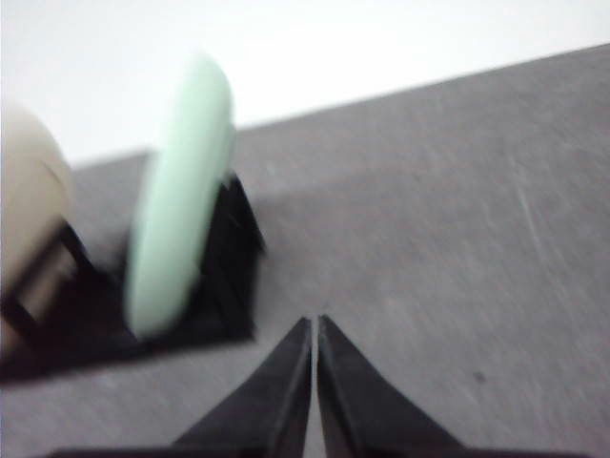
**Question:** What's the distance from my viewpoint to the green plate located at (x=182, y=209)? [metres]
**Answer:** Around 0.24 metres

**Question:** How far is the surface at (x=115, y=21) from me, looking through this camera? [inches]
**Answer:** Around 25 inches

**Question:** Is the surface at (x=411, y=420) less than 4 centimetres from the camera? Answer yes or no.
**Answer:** No

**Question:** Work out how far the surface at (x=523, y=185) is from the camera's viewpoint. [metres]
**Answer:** Around 0.39 metres

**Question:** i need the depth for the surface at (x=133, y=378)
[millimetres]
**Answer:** Around 316 millimetres

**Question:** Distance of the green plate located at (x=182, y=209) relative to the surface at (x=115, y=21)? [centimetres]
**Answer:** Around 55 centimetres

